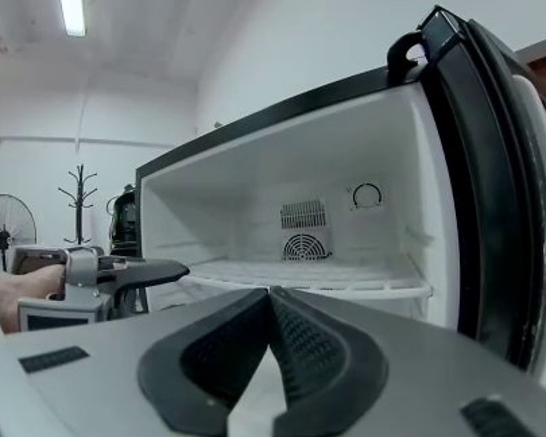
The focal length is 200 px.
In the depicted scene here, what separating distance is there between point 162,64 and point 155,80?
0.919 feet

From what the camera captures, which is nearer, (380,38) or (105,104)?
(380,38)

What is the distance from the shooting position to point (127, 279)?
0.166 m

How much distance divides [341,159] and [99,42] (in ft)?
9.732

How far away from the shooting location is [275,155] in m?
0.222

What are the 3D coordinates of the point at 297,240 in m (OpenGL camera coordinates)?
(0.045, -0.041, -0.376)

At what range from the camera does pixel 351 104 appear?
0.445 feet

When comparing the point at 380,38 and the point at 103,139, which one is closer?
the point at 380,38

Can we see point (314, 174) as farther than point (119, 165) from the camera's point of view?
No

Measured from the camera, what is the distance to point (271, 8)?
909 millimetres

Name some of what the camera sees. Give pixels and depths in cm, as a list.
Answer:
- shelf (328, 279): 22.4 cm

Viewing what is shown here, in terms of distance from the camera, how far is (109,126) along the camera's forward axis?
1821 mm

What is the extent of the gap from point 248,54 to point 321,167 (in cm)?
145.3

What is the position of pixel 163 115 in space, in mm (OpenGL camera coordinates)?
(-1390, 1279, -2167)

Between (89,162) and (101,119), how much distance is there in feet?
1.808

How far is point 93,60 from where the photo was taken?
5.001ft

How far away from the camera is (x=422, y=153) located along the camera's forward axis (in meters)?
0.123

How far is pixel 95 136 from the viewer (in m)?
1.734
